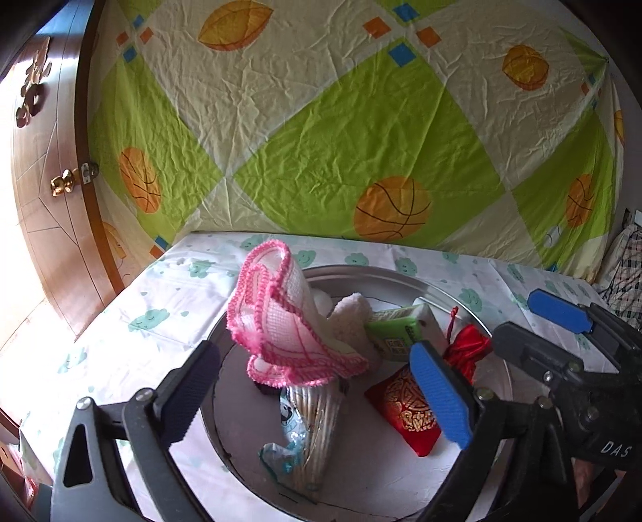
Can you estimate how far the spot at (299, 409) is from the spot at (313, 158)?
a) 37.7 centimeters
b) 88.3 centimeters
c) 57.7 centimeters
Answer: a
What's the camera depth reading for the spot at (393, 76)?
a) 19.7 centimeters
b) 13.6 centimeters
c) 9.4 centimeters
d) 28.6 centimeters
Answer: d
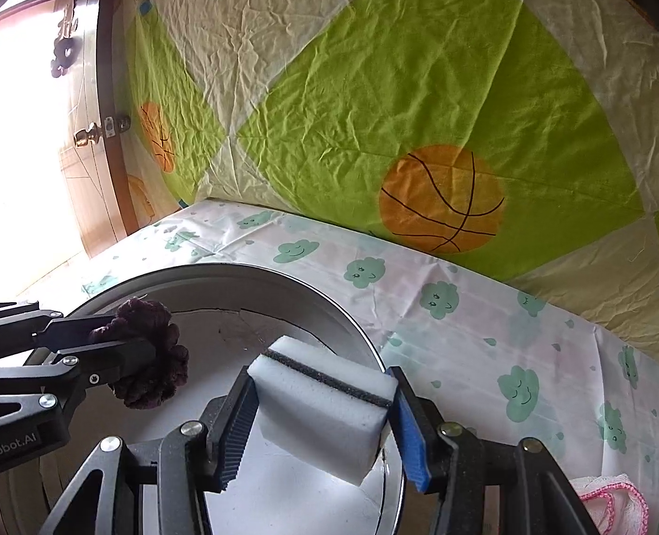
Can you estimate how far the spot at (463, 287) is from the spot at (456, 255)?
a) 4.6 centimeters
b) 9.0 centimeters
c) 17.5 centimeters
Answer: a
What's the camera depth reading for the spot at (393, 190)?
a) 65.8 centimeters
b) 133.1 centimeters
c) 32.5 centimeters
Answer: c
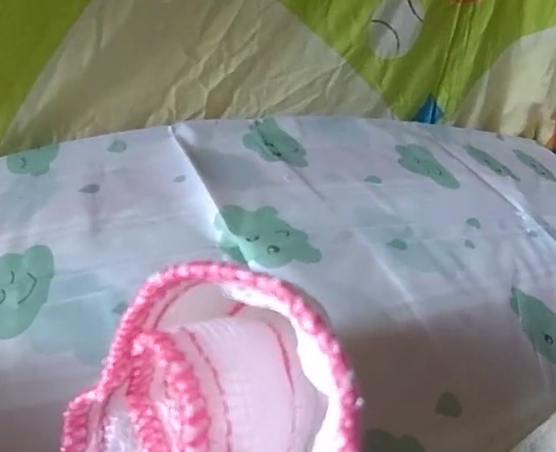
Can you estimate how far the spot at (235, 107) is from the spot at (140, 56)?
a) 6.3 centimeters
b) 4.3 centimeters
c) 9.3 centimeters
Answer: c
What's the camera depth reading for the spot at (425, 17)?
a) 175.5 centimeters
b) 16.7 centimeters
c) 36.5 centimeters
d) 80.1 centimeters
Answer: c
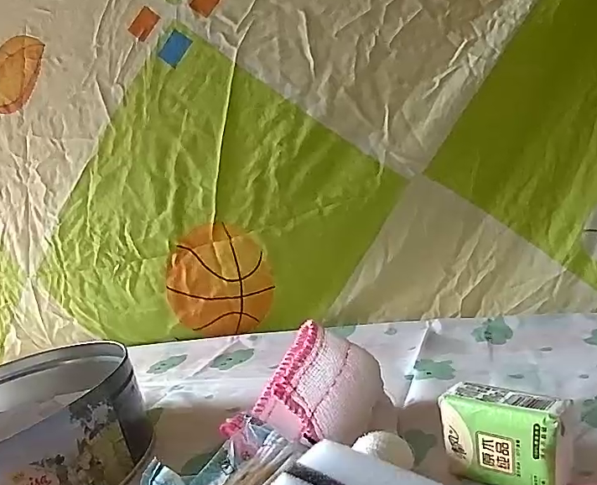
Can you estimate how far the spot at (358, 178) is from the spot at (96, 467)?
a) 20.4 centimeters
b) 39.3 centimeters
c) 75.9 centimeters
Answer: b
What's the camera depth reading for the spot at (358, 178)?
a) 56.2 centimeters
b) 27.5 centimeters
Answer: a
